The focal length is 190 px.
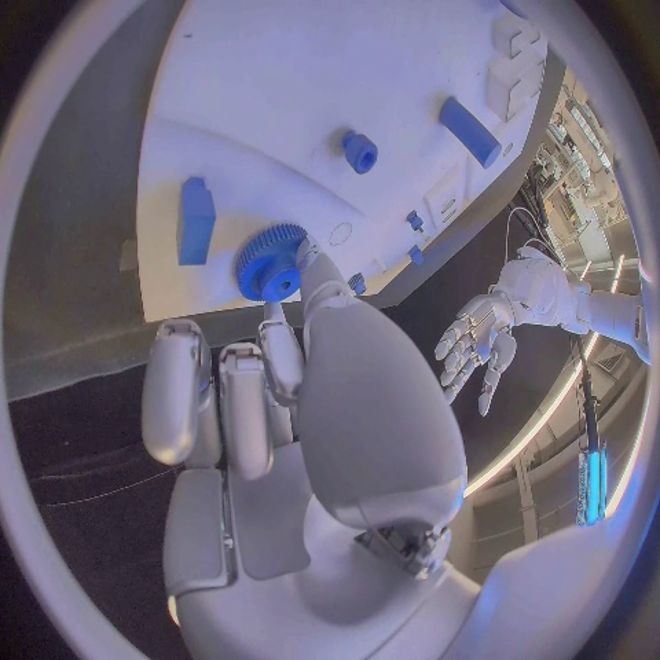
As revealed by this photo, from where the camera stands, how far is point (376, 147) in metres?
0.065

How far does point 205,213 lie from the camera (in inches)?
2.13

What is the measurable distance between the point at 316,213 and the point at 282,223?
2.5 centimetres

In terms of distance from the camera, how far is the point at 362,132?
0.069 metres

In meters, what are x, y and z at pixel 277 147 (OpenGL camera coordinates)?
(-0.019, 0.060, -0.061)

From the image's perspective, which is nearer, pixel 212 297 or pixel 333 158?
pixel 333 158

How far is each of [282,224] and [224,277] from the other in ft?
0.165

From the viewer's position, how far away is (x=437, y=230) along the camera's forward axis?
27.0 cm

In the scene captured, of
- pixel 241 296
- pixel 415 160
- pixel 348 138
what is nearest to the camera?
pixel 348 138

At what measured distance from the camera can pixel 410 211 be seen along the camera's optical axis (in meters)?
0.176

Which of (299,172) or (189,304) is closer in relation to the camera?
(299,172)

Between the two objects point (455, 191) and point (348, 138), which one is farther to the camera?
point (455, 191)

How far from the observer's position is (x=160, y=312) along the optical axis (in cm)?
9.9

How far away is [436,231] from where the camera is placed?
0.892 ft

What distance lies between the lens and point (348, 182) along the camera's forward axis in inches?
3.79

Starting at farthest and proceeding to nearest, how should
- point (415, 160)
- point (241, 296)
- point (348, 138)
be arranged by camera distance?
point (241, 296), point (415, 160), point (348, 138)

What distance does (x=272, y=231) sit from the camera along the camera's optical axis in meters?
0.107

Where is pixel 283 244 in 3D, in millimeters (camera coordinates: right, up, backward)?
(-25, 43, -111)

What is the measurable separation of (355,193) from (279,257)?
6.0cm

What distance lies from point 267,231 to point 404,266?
313mm

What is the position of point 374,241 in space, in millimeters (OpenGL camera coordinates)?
(58, 80, -197)
